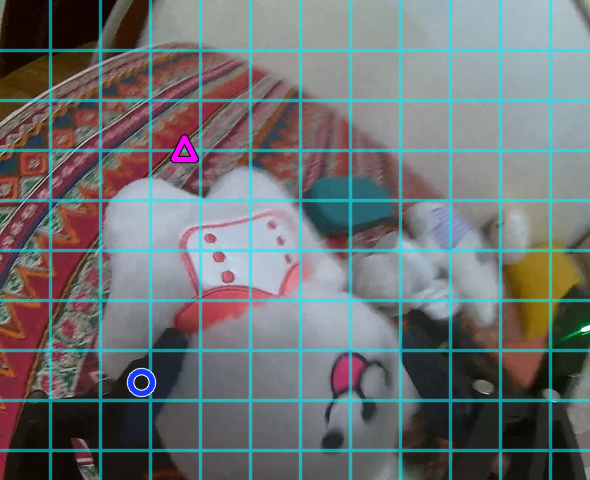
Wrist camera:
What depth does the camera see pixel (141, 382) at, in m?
0.059 metres.
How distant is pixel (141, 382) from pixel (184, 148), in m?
0.252 metres.
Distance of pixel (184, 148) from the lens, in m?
0.232 metres.
